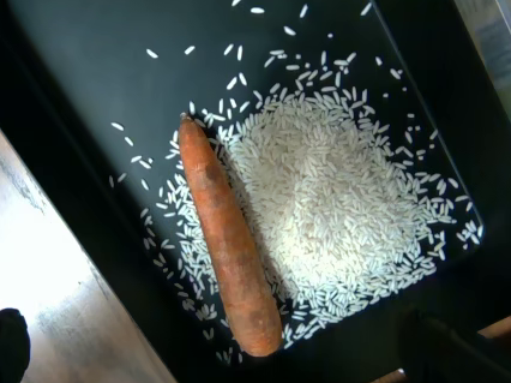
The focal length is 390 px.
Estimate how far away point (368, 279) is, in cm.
21.9
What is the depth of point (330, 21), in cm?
19.1
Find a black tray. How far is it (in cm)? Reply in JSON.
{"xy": [58, 83], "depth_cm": 20.5}
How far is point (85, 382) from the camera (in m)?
0.248
